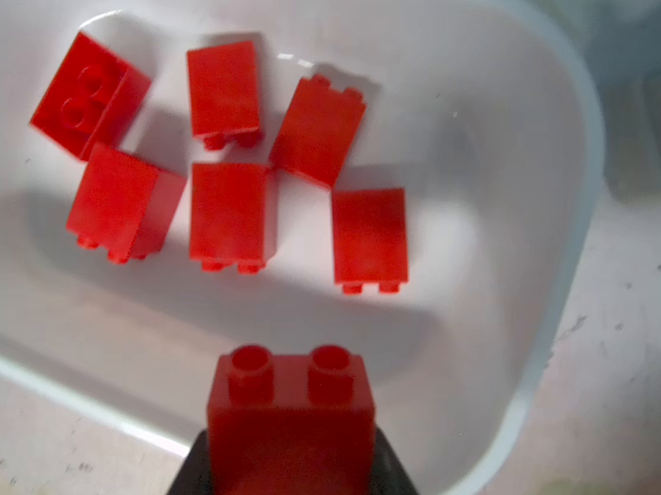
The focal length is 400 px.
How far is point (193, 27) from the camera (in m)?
0.20
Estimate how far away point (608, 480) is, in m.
0.17
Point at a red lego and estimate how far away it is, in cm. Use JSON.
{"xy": [86, 111], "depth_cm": 18.5}
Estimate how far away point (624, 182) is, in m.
0.17
